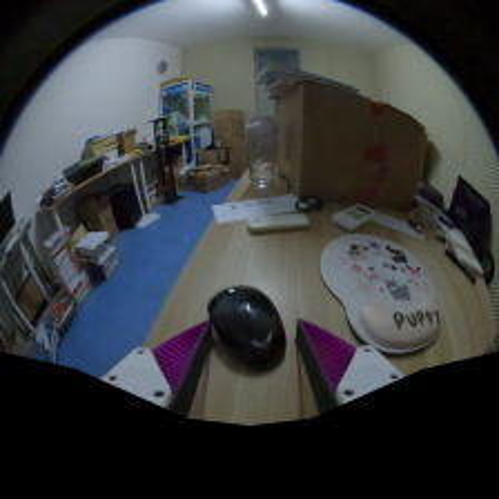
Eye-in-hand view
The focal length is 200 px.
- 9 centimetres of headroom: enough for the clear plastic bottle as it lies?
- No.
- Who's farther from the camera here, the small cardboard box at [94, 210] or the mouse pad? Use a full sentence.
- Of the small cardboard box at [94, 210] and the mouse pad, the more remote from the camera is the small cardboard box.
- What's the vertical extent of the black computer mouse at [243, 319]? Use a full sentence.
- The black computer mouse at [243, 319] stands 4.3 centimetres high.
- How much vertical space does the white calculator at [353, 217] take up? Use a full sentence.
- In this pose, the height of the white calculator at [353, 217] is 1.9 centimetres.
